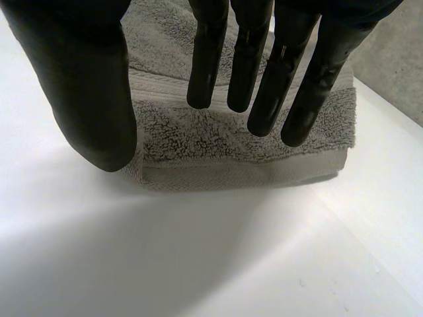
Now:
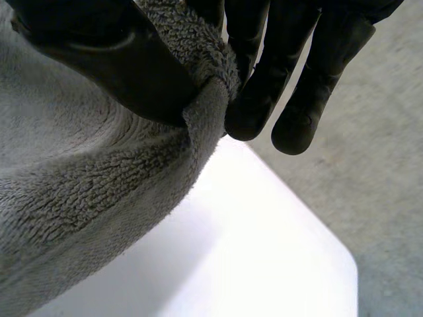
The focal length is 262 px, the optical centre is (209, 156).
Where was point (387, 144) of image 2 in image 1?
out of view
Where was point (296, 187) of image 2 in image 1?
out of view
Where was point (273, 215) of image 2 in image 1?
out of view
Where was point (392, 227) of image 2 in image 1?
out of view
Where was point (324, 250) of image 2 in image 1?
out of view
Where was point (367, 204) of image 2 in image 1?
out of view
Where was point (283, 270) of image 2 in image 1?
out of view
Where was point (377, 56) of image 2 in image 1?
out of view
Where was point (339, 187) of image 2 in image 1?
out of view
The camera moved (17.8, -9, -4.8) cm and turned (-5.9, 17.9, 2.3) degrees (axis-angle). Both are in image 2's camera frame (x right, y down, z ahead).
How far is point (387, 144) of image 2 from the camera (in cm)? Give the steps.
Same point in image 1: out of view, so can't triangulate
Depth ≈ 54.9 cm
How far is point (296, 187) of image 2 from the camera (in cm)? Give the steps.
Same point in image 1: out of view, so can't triangulate
Depth ≈ 67.0 cm
